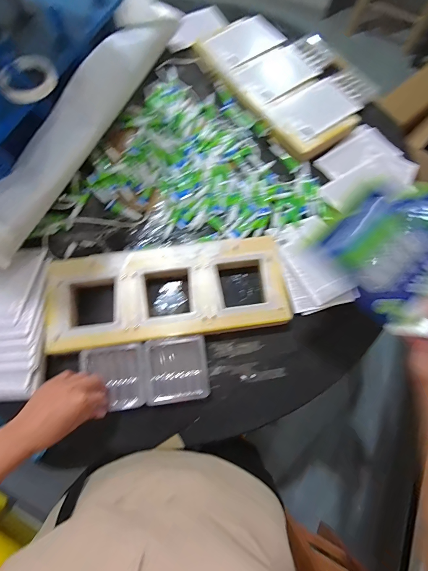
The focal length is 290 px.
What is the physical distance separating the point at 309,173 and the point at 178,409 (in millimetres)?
544

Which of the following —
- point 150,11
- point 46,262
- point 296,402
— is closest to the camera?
point 296,402

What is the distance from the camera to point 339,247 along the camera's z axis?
1.166ft

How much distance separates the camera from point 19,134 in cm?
53.7

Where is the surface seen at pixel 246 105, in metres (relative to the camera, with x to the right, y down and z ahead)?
(0.077, -0.423, 0.692)

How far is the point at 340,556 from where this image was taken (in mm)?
877

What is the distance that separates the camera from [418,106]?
1.220 meters

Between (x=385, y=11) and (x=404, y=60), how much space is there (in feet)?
1.169

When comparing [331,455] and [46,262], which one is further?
[331,455]

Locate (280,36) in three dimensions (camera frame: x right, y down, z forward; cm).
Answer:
(16.9, -62.7, 74.2)

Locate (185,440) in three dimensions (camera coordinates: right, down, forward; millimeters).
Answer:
(-49, 262, 498)

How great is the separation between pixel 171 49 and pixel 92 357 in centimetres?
78.1

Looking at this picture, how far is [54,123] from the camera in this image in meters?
0.575

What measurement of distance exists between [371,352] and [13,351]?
1.268m

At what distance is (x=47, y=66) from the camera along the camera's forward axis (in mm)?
546

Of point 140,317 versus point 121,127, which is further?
point 121,127

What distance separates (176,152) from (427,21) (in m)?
2.116

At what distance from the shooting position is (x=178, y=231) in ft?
1.999

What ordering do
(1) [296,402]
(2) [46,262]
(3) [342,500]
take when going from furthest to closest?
(3) [342,500] > (2) [46,262] > (1) [296,402]

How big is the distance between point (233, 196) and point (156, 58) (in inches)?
15.36

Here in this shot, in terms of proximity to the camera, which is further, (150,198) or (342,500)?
(342,500)

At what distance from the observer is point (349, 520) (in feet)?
3.623

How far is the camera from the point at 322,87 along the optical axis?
701mm
